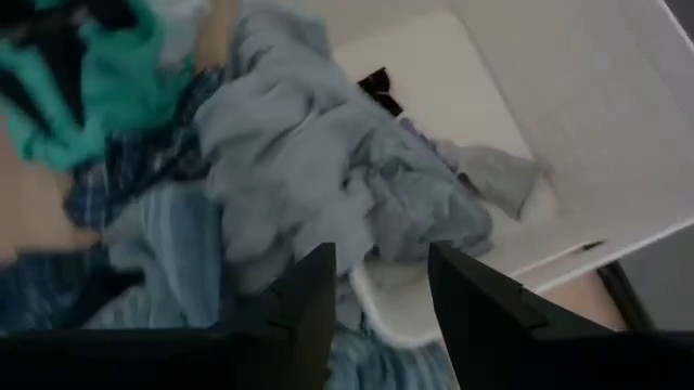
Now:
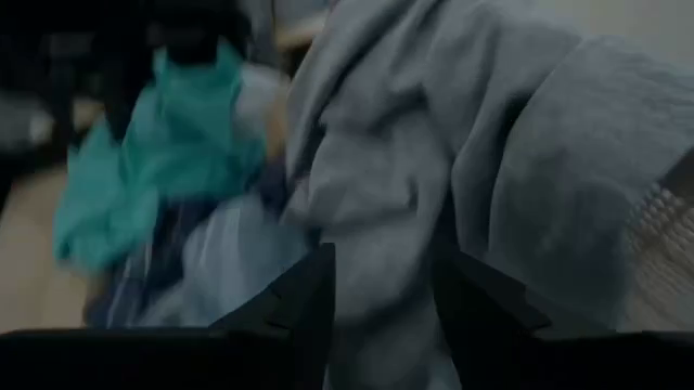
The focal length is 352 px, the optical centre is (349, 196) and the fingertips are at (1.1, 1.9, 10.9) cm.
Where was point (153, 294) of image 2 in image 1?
[115, 207]
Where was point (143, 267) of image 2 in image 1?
[103, 184]
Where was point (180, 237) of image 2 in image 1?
[128, 169]
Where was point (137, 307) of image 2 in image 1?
[105, 212]
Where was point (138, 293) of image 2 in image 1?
[104, 203]
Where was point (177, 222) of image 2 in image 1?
[124, 157]
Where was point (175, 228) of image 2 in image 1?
[122, 159]
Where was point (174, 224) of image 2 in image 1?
[121, 157]
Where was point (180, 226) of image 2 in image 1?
[127, 160]
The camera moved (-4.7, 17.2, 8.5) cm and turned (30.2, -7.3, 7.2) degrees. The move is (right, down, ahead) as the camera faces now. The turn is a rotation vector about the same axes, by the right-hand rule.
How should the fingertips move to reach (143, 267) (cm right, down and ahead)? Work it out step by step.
Same point in image 1: (103, 184)
Lens distortion: small
Without the rotation = (103, 184) rotated by (-30.2, 7.3, -7.2) degrees = (147, 410)
Disparity in y = 410 - 267 = 143 px
Pixels from centre = 410 - 196 = 214 px
Depth = (focal length * move down - pixels from centre * move ahead) / disparity = (352 * 17.2 - 214 * 8.5) / 143 = (6054.4 - 1819) / 143 = 4235.4 / 143 = 29.6 cm
Right of the camera ~ -17.5 cm
Down from the camera ~ 6.0 cm
Offset = (right, down, depth) - fingertips = (-17.5, 6.0, 29.6) - (1.1, 1.9, 10.9) = (-18.6, 4.1, 18.7) cm
Between the fingers? no
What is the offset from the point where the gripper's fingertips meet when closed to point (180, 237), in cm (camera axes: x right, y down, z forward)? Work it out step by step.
Same point in image 1: (128, 169)
Lens distortion: small
Without the rotation = (128, 169) rotated by (-30.2, 7.3, -7.2) degrees = (175, 389)
Disparity in y = 389 - 237 = 152 px
Pixels from centre = 389 - 196 = 193 px
Depth = (focal length * move down - pixels from centre * move ahead) / disparity = (352 * 17.2 - 193 * 8.5) / 152 = (6054.4 - 1640.5) / 152 = 4413.9 / 152 = 29.0 cm
Right of the camera ~ -14.1 cm
Down from the camera ~ 3.4 cm
Offset = (right, down, depth) - fingertips = (-14.1, 3.4, 29.0) - (1.1, 1.9, 10.9) = (-15.2, 1.5, 18.1) cm
Between the fingers? no
